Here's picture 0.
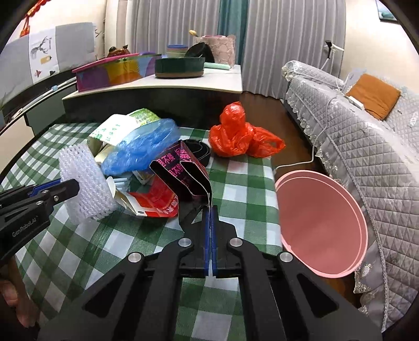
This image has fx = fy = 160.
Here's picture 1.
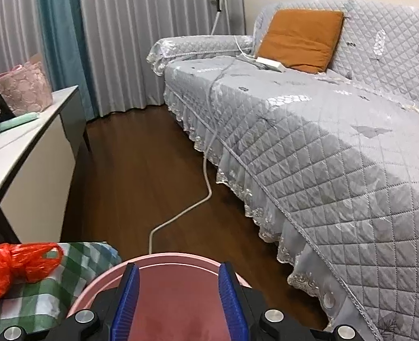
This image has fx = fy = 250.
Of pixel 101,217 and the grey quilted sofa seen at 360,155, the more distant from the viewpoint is pixel 101,217.
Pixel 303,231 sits 47 centimeters from the camera.
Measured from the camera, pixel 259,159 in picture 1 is 60 centimeters away.
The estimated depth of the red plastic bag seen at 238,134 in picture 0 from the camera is 24 centimeters.
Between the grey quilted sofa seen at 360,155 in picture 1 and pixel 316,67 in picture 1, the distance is 85 centimeters.
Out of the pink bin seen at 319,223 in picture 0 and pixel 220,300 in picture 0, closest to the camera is pixel 220,300 in picture 0.
